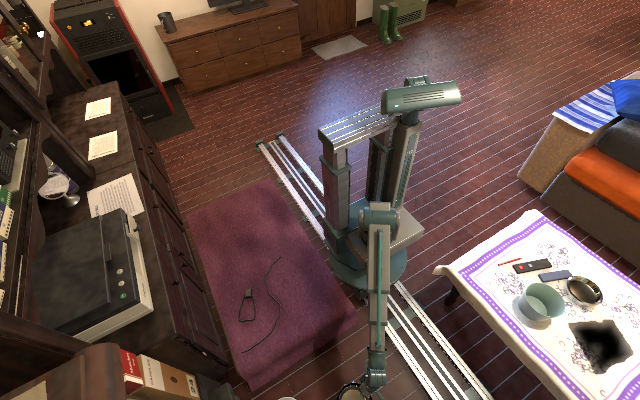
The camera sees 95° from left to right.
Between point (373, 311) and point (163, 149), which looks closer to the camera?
point (373, 311)

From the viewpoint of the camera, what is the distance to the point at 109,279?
3.240 ft

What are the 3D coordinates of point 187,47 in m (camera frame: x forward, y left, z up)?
(2.876, 1.294, 1.490)

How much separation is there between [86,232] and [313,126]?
80.79 inches

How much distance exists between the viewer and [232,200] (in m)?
2.14

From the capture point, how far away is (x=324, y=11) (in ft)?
12.37

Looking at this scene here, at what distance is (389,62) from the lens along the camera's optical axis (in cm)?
346.2

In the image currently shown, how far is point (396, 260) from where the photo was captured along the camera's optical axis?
1.61 metres

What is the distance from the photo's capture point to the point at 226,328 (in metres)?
1.57

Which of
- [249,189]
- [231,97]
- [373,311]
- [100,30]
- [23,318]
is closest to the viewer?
[23,318]

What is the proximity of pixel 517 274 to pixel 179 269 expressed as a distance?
5.235 feet

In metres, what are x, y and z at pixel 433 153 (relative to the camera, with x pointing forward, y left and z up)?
(2.456, -0.947, 0.388)

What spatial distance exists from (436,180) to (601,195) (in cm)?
93.0

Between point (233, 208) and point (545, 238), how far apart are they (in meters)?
1.84

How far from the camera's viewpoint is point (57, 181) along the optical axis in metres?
1.31

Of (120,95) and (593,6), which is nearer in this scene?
(120,95)

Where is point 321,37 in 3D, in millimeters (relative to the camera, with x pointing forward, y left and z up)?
(3984, -20, 2199)

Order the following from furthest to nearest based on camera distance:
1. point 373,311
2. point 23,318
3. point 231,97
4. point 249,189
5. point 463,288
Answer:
1. point 231,97
2. point 249,189
3. point 463,288
4. point 373,311
5. point 23,318

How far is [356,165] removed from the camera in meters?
2.43

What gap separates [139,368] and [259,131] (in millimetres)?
2235

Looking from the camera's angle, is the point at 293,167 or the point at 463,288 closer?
the point at 463,288

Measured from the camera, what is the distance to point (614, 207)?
65.71 inches

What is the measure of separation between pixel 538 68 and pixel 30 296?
425.2cm
